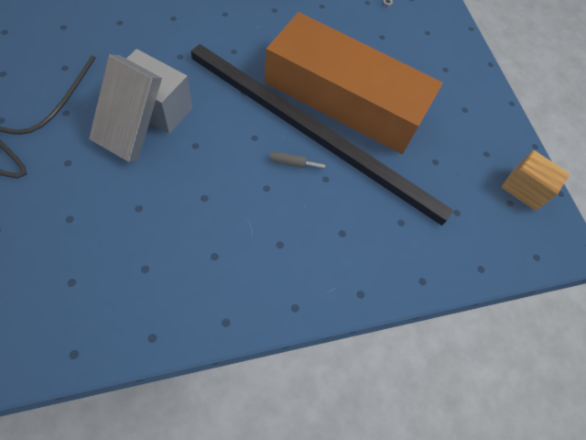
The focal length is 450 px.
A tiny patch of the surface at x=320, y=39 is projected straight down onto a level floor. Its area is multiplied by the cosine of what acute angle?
Approximately 0°
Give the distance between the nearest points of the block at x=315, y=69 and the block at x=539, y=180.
Approximately 9.1 centimeters
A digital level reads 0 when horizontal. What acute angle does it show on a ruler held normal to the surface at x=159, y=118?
Approximately 0°
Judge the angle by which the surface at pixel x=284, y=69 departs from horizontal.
Approximately 90°
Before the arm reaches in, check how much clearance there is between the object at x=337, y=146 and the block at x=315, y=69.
Approximately 1.1 centimeters
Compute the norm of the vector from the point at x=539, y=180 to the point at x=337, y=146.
Approximately 17.0 centimeters
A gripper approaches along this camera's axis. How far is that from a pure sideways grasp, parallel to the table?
Approximately 64°
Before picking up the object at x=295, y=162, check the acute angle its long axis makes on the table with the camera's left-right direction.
Approximately 9°
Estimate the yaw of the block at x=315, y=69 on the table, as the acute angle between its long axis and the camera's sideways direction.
Approximately 30°
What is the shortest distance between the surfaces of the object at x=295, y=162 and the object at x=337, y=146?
Approximately 1.8 centimeters
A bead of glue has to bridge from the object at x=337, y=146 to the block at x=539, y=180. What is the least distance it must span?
Approximately 6.1 centimeters
